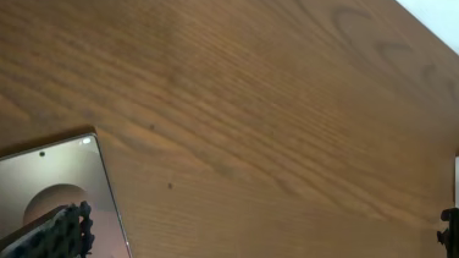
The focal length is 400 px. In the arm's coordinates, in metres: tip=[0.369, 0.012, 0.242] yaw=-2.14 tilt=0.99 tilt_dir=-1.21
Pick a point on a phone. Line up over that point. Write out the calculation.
Phone: pixel (49, 176)
Going straight down, the gripper lands at: (35, 209)
Offset right in the picture ≈ 0.005 m
Offset up in the picture ≈ 0.022 m
Picture right, in the arm's axes = (cos(yaw), sin(yaw)) = (cos(-2.14), sin(-2.14)) = (-0.539, -0.842)
Picture up, in the arm's axes = (-sin(yaw), cos(yaw)) = (0.842, -0.539)
Move = offset right · picture right + offset up · picture up = 0.005 · (-0.539, -0.842) + 0.022 · (0.842, -0.539) = (0.016, -0.016) m
New position = tip + move = (0.369, 0.012) + (0.016, -0.016) = (0.385, -0.004) m
Length of the move = √(0.016² + (-0.016)²) = 0.023 m
Lined up before moving (within 0.02 m)? 0.023 ≥ 0.02, so no
